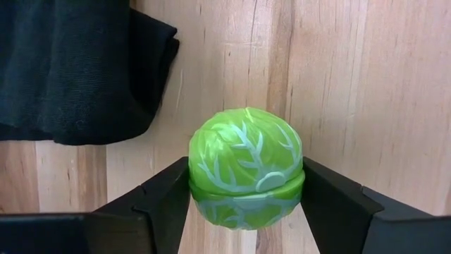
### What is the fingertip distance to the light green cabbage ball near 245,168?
Roughly 3 cm

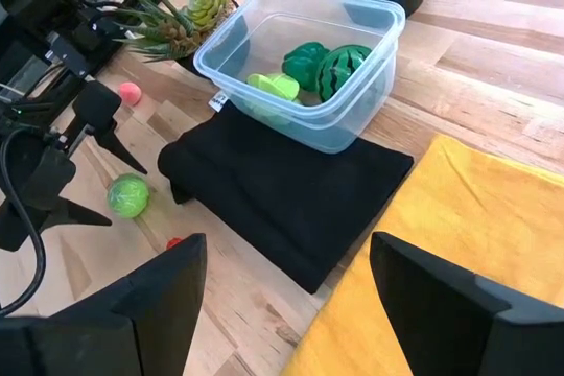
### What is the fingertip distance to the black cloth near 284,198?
Roughly 21 cm

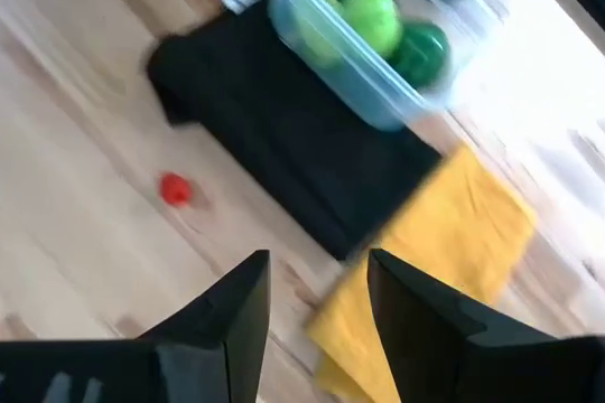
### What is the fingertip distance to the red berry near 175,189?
Roughly 20 cm

